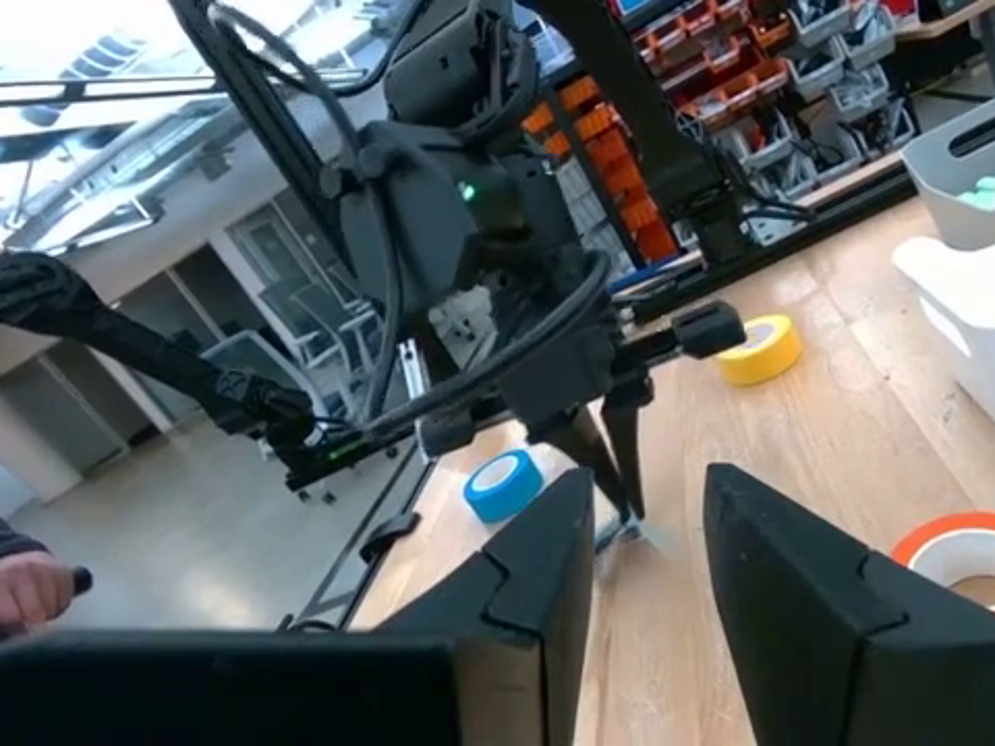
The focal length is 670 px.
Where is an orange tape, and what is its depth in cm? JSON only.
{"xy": [967, 546], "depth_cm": 26.2}
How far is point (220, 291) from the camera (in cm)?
451.1
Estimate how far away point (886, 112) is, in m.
2.084
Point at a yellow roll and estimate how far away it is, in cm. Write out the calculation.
Location: (755, 361)
Opposite edges: (722, 369), (796, 332)
Size in pixels = sqrt((796 - 722)^2 + (369 - 332)^2) = 83 px
Physical size ≈ 6.0 cm
Distance = focal length * physical size / size in pixels = 670 * 6.0 / 83 = 48.4 cm
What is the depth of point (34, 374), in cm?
424.6
